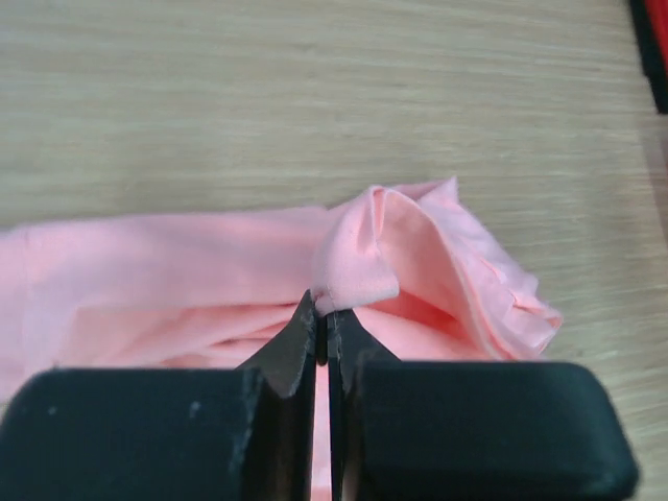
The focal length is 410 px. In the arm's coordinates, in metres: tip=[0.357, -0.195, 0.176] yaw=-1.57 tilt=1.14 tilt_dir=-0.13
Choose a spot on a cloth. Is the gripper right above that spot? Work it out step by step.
Cloth: at (193, 289)
Going straight down, the gripper lands at: (325, 302)
Gap right in the picture ~ -0.053 m
Gap up in the picture ~ 0.020 m
Picture right, in the arm's axes = (cos(yaw), sin(yaw)) = (cos(-1.57), sin(-1.57)) = (0.001, -1.000)
Picture up, in the arm's axes = (-sin(yaw), cos(yaw)) = (1.000, 0.001)
Move = gap right * picture right + gap up * picture up = -0.053 * (0.001, -1.000) + 0.020 * (1.000, 0.001) = (0.020, 0.053) m
Goal = tip + move = (0.357, -0.195) + (0.020, 0.053) = (0.377, -0.142) m
Length of the move = sqrt(0.020**2 + 0.053**2) = 0.057 m
Lined up (within 0.02 m)? 0.057 >= 0.02, so no
